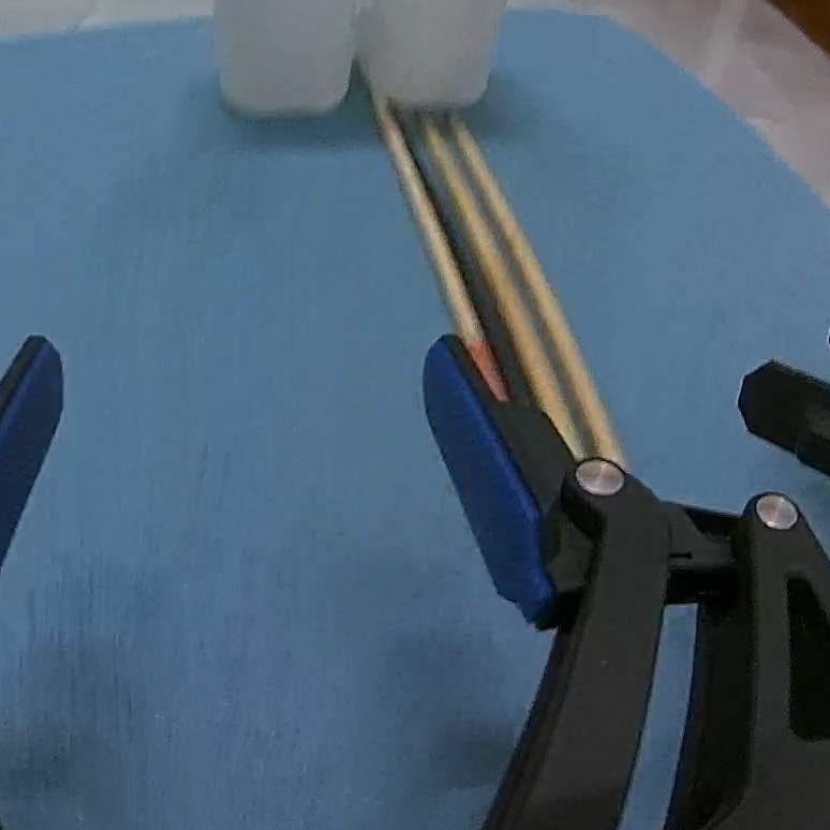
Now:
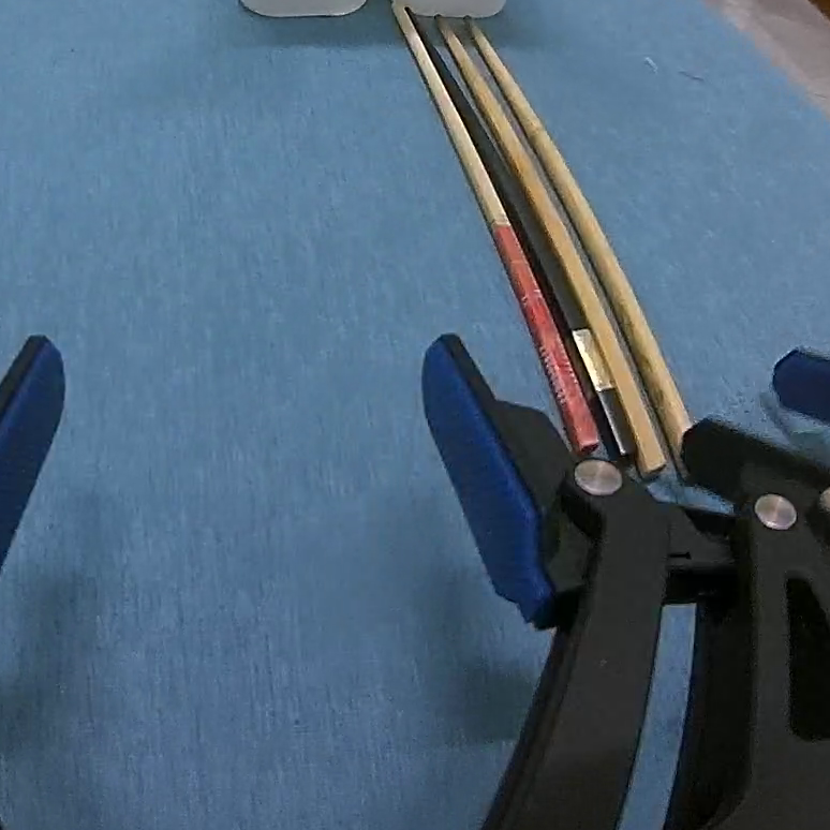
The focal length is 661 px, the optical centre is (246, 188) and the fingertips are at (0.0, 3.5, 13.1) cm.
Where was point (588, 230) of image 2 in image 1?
[559, 337]
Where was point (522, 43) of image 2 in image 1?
[503, 132]
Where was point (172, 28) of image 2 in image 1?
[155, 121]
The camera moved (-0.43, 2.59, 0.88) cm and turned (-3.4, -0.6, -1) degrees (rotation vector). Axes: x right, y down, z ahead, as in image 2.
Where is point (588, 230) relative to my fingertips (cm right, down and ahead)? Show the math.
Same point in image 1: (559, 337)
Lens distortion: too large to triangulate
Depth ≈ 18.9 cm
Right of the camera ≈ 10.8 cm
Down from the camera ≈ 1.3 cm
From the fingertips = (right, down, depth) - fingertips = (10.8, 1.3, 18.9) - (0.0, 3.5, 13.1) = (10.8, -2.2, 5.8) cm
Between the fingers? no
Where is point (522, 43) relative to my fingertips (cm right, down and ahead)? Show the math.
Same point in image 1: (503, 132)
Lens distortion: too large to triangulate
Depth ≈ 28.8 cm
Right of the camera ≈ 13.1 cm
Down from the camera ≈ -6.9 cm
From the fingertips = (right, down, depth) - fingertips = (13.1, -6.9, 28.8) - (0.0, 3.5, 13.1) = (13.1, -10.4, 15.7) cm
Between the fingers? no
